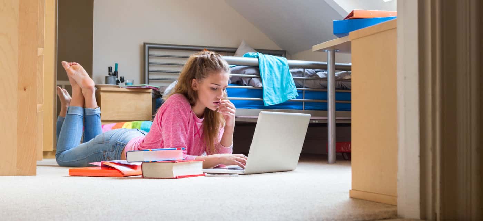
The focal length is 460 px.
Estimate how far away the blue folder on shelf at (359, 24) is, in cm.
219.7
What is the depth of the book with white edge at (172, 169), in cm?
151.1
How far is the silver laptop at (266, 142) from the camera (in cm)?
168.4
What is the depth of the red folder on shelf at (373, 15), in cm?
220.1
